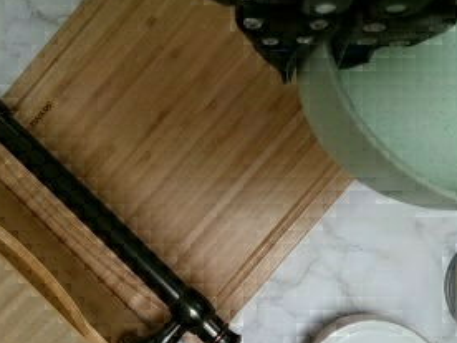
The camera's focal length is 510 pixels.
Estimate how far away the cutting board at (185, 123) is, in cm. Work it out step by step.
True size ≈ 30.2 cm
Edges: (73, 15), (302, 236)
Apparent size = √((302 - 73)² + (236 - 15)²) = 318 px
Depth = focal length · true size / apparent size = 510 · 30.2 / 318 = 48.4 cm
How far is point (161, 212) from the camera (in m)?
0.470
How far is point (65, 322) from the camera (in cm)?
37.0
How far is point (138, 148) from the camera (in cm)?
47.6
